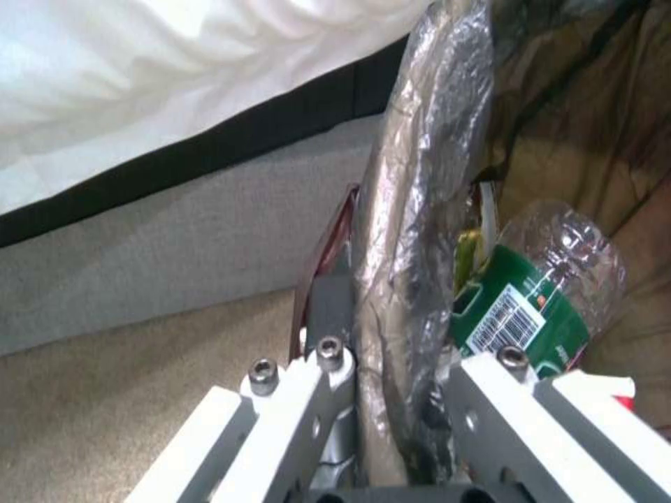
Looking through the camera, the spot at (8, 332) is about 41.5 centimetres away.
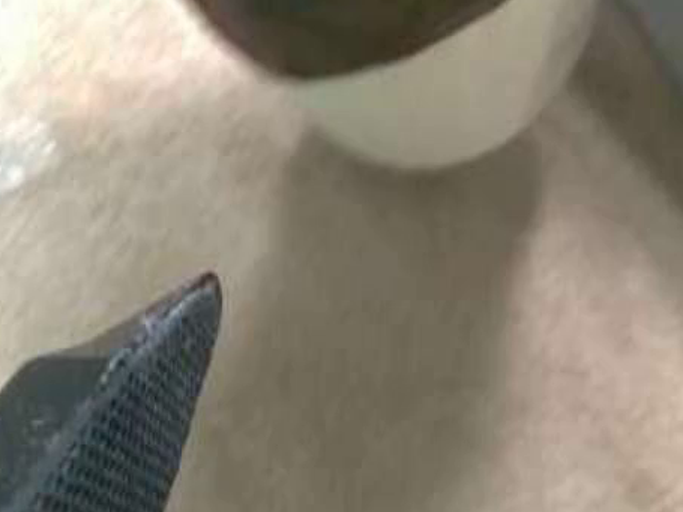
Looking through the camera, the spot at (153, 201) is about 46.8 centimetres away.
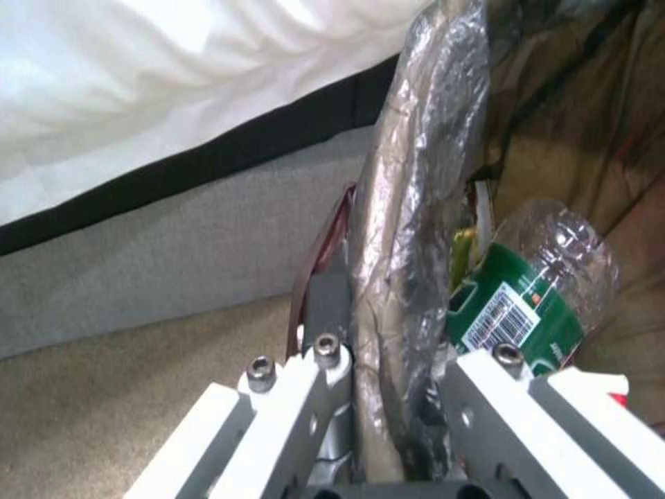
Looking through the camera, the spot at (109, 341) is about 47.3 centimetres away.
